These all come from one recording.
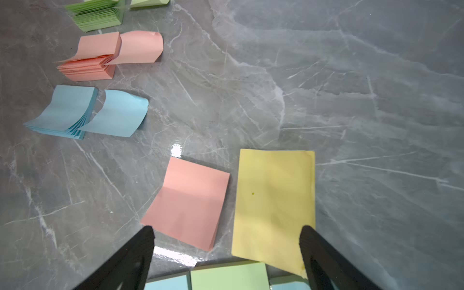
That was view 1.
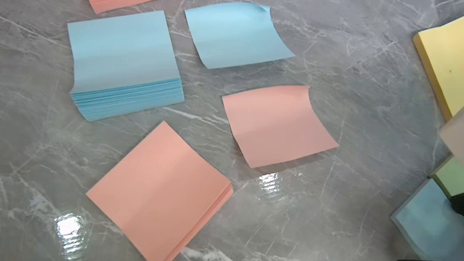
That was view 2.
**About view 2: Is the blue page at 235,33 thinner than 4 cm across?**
Nope

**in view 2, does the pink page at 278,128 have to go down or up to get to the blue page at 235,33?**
up

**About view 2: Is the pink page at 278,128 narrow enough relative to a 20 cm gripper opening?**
Yep

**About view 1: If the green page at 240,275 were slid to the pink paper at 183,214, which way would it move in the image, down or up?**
up

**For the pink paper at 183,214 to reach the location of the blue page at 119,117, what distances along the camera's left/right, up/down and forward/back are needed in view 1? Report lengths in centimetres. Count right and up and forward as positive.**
[-10.3, 10.5, 5.3]

